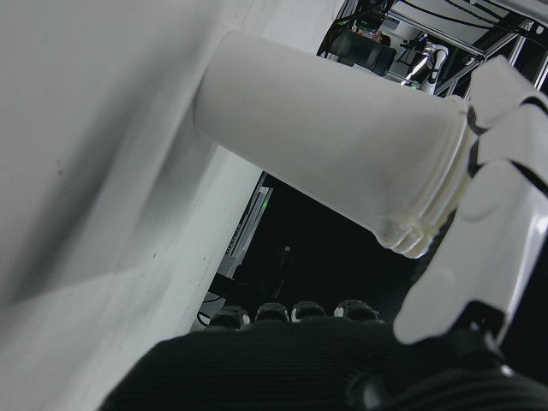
Query: Say how far the cup @ (326, 136) is from the spot at (506, 363). I need it in cm.
Result: Somewhere around 11.1 cm.
Query: Find out if the spot at (478, 348) is farther than 16 cm from the camera
Result: Nope
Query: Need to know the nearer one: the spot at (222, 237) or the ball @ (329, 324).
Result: I can't find the ball in this picture.
